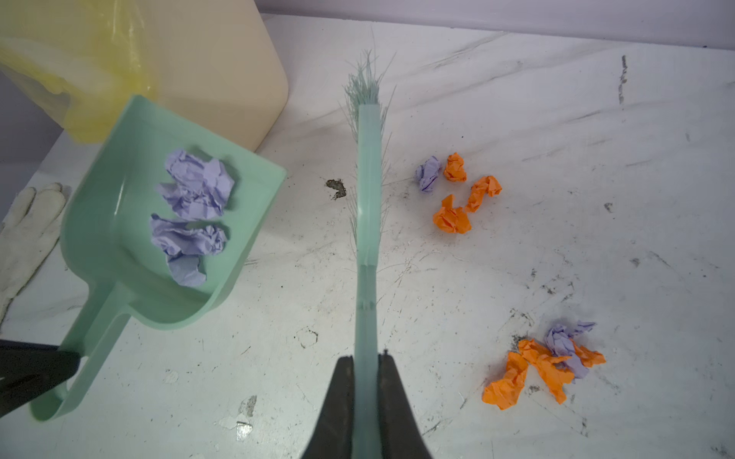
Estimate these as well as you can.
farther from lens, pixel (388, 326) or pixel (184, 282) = Pixel (388, 326)
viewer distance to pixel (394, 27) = 402 millimetres
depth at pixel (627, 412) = 223 millimetres
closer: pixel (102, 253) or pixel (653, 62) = Pixel (102, 253)
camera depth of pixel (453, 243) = 289 millimetres
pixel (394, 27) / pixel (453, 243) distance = 331 millimetres
